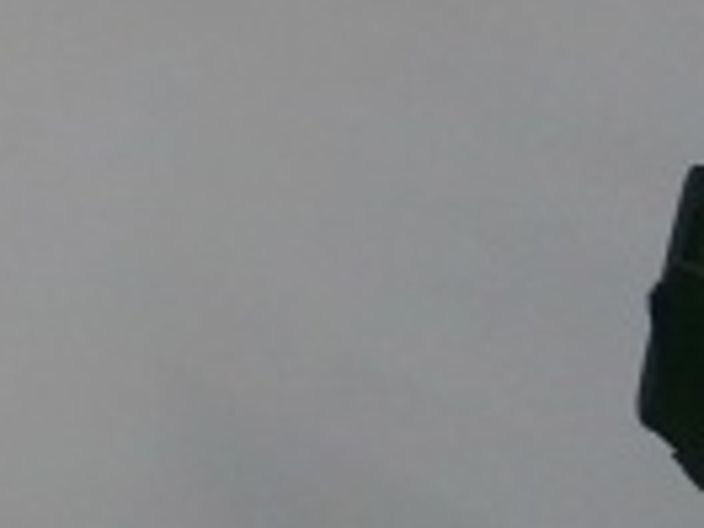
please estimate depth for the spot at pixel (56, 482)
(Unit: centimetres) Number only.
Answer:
18.6
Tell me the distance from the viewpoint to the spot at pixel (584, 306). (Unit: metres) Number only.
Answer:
0.236
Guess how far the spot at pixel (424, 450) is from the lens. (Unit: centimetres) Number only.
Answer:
20.5
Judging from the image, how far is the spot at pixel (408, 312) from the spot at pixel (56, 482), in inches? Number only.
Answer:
2.9
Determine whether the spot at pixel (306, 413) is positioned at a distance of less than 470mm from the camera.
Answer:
Yes
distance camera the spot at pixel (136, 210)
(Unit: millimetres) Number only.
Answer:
232
